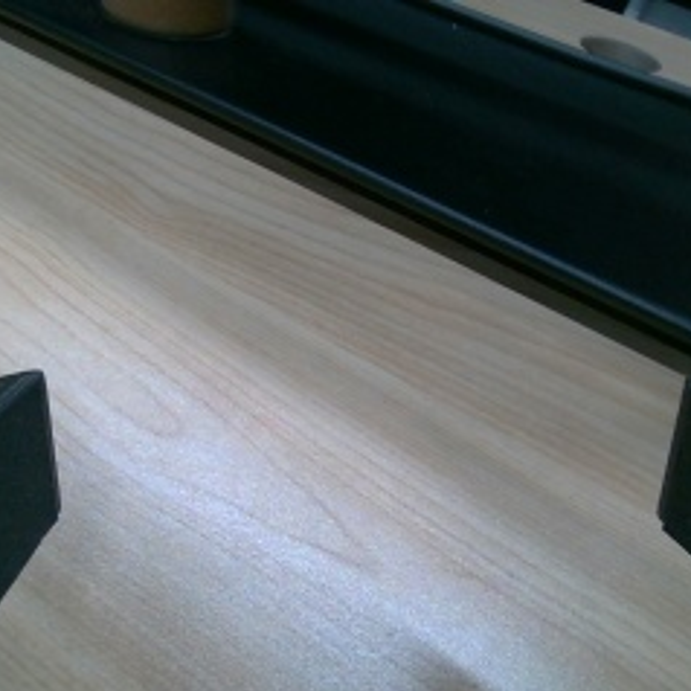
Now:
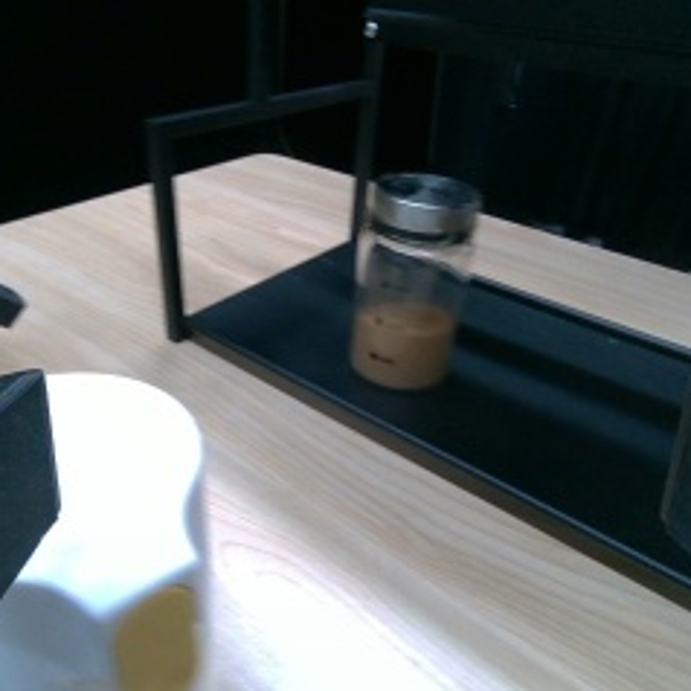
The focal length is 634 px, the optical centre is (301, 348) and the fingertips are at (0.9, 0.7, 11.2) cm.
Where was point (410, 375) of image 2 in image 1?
[173, 17]
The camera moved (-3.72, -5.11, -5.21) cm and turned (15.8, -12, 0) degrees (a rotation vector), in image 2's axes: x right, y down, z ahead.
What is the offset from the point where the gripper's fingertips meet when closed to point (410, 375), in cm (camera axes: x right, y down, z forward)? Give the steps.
In image 1: (173, 17)
Lens distortion: small
With the camera's turn undone = (173, 17) rotated by (-15.8, 12, 0) degrees = (314, 220)
Disparity in y = 220 − 375 = -155 px
Pixels from centre = 220 − 348 = -128 px
Depth = (focal length × move down − pixels from centre × move ahead) / disparity = (634 × (-5.11) − (-128) × (-5.21)) / (-155) = (-3239.74 − 666.88) / (-155) = -3906.62 / (-155) = 25.2 cm
Right of the camera = (x − centre x) × depth / focal length = (410 − 301) × 25.2 / 634 = 4.3 cm
Down from the camera = (y − centre y) × depth / focal length = (375 − 348) × 25.2 / 634 = 1.1 cm
Offset = (right, down, depth) − fingertips = (4.3, 1.1, 25.2) − (0.9, 0.7, 11.2) = (3.4, 0.4, 14.0) cm
Between the fingers? no
